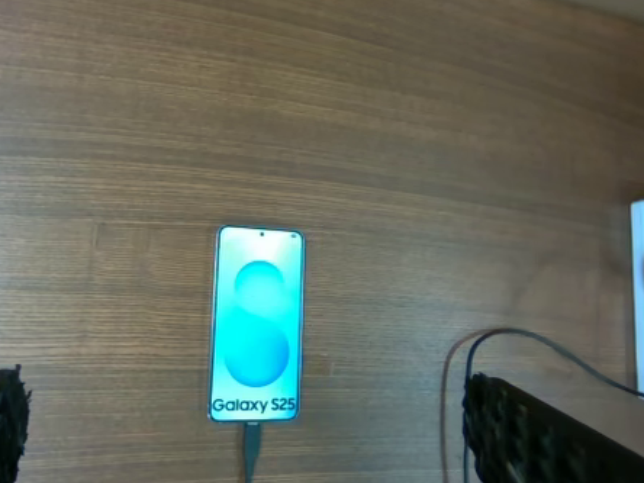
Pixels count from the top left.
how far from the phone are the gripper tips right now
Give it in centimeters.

26.8cm.

